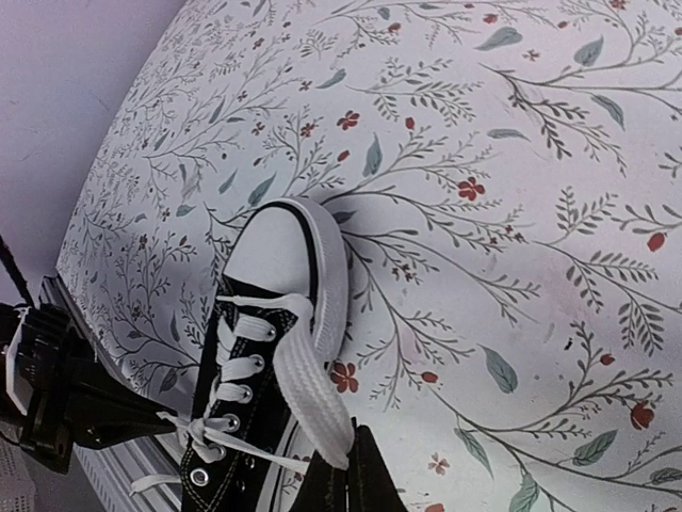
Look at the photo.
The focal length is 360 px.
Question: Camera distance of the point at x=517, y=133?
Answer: Approx. 17.8 cm.

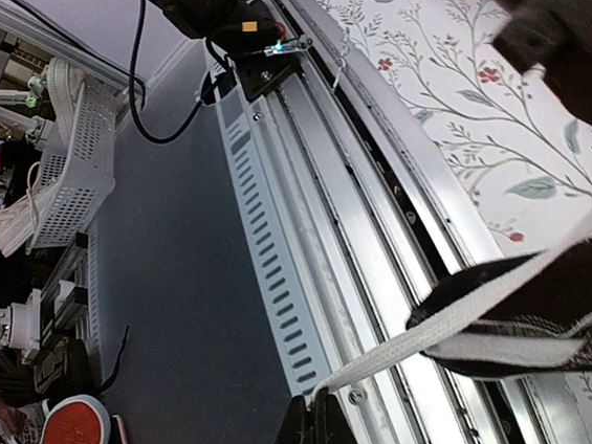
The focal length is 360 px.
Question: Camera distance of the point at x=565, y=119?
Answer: Approx. 17.6 cm.

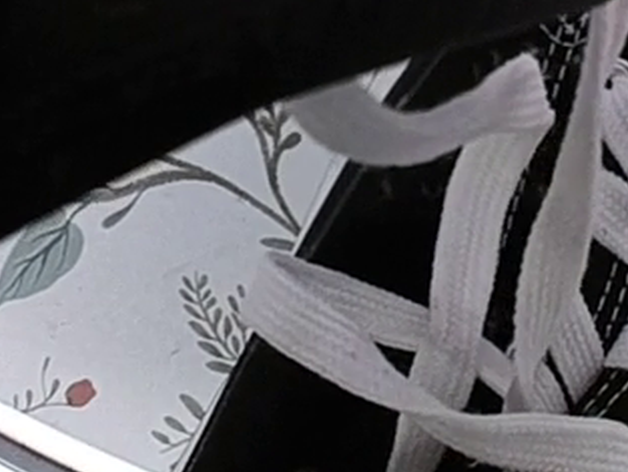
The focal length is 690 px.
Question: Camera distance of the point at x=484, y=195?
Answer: Approx. 8.9 cm.

